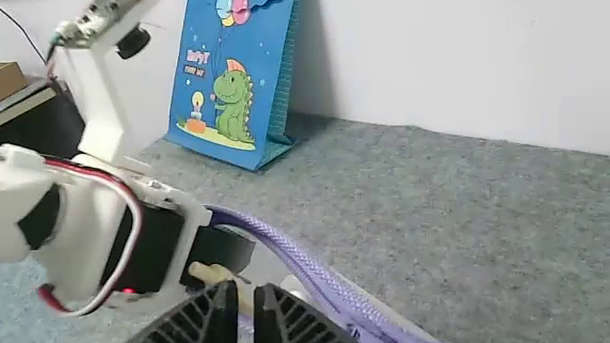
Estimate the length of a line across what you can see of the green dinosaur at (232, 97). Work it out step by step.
Actual size ≈ 9.2 cm
Opposite edges: (232, 66), (234, 140)
Size in the image = √((234 - 232)² + (140 - 66)²) = 74 px
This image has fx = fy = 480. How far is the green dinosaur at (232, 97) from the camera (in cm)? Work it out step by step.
Depth = focal length × actual size / size in the image = 480 × 9.2 / 74 = 59.7 cm
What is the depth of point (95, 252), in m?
0.207
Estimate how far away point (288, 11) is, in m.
0.546
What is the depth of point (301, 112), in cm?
69.4
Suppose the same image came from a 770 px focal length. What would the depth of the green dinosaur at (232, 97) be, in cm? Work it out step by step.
Depth = focal length × actual size / size in the image = 770 × 9.2 / 74 = 95.7 cm
